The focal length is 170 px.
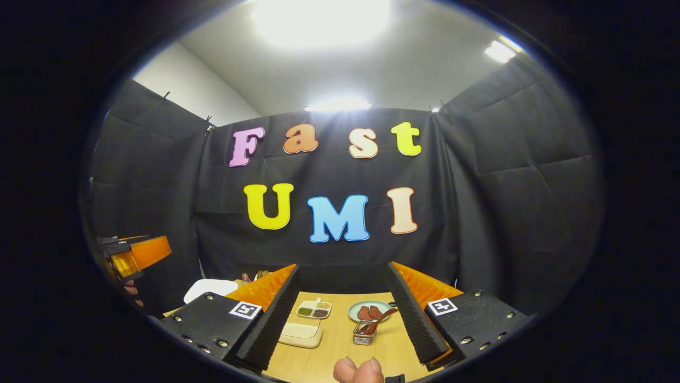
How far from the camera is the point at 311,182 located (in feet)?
3.308

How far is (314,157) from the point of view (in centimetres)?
103.0

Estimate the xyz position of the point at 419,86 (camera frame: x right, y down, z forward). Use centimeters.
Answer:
(128.5, -200.5, 206.3)

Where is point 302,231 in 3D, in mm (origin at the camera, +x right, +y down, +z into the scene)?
(-228, 247, 972)

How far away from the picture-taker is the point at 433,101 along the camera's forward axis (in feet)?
7.768

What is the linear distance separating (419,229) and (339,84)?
2.591 m

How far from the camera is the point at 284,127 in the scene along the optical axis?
1.056 m

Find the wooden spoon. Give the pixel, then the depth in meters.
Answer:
(381, 318), 0.405 meters

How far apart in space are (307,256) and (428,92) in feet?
10.406

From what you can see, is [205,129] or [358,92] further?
[358,92]

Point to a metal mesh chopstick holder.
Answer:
(363, 334)

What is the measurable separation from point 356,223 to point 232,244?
825 mm

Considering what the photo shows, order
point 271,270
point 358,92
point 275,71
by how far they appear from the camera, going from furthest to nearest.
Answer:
point 358,92 → point 275,71 → point 271,270

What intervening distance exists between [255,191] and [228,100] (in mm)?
2323

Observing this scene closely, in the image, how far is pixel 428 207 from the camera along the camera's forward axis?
962 mm

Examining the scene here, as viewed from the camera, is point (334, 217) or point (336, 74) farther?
point (336, 74)

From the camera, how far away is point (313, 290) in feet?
2.988

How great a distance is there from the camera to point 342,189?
100.1 centimetres

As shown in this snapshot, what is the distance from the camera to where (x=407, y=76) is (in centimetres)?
188.0
